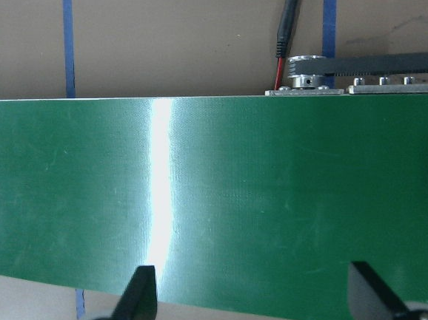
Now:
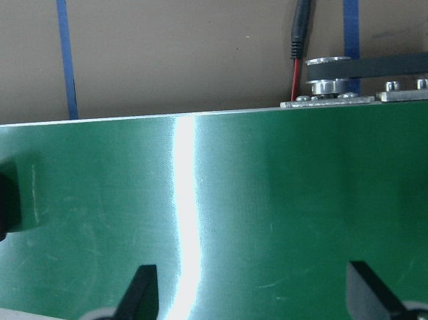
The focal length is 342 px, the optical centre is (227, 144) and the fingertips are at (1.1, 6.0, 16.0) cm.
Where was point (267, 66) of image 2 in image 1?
[254, 62]
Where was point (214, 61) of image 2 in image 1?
[207, 55]
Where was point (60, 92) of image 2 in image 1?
[59, 75]
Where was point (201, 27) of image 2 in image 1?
[196, 24]
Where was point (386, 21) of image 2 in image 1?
[358, 29]
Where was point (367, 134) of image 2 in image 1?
[336, 120]
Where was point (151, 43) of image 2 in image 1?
[150, 35]
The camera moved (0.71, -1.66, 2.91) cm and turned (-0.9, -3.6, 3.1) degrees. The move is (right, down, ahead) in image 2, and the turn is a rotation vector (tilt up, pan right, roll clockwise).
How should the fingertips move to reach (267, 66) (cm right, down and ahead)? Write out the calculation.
Same point in image 1: (254, 62)
Lens distortion: small
Without the rotation = (254, 62) rotated by (0.9, 3.6, -3.1) degrees = (271, 54)
Disparity in y = 54 - 66 = -12 px
Pixels from centre = 54 - 144 = -90 px
Depth = (focal length * move down - pixels from centre * move ahead) / disparity = (342 * (-1.66) - (-90) * 2.91) / (-12) = (-567.72 - (-261.9)) / (-12) = -305.82 / (-12) = 25.5 cm
Right of the camera = (x - centre x) * depth / focal length = (267 - 227) * 25.5 / 342 = 3.0 cm
Down from the camera = (y - centre y) * depth / focal length = (66 - 144) * 25.5 / 342 = -5.8 cm
From the fingertips = (right, down, depth) - fingertips = (3.0, -5.8, 25.5) - (1.1, 6.0, 16.0) = (1.9, -11.8, 9.5) cm
Between the fingers? no
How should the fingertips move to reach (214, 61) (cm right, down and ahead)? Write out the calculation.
Same point in image 1: (207, 55)
Lens distortion: small
Without the rotation = (207, 55) rotated by (0.9, 3.6, -3.1) degrees = (224, 50)
Disparity in y = 50 - 61 = -11 px
Pixels from centre = 50 - 144 = -94 px
Depth = (focal length * move down - pixels from centre * move ahead) / disparity = (342 * (-1.66) - (-94) * 2.91) / (-11) = (-567.72 - (-273.54)) / (-11) = -294.18 / (-11) = 26.7 cm
Right of the camera = (x - centre x) * depth / focal length = (214 - 227) * 26.7 / 342 = -1.0 cm
Down from the camera = (y - centre y) * depth / focal length = (61 - 144) * 26.7 / 342 = -6.5 cm
From the fingertips = (right, down, depth) - fingertips = (-1.0, -6.5, 26.7) - (1.1, 6.0, 16.0) = (-2.1, -12.5, 10.7) cm
Between the fingers? no
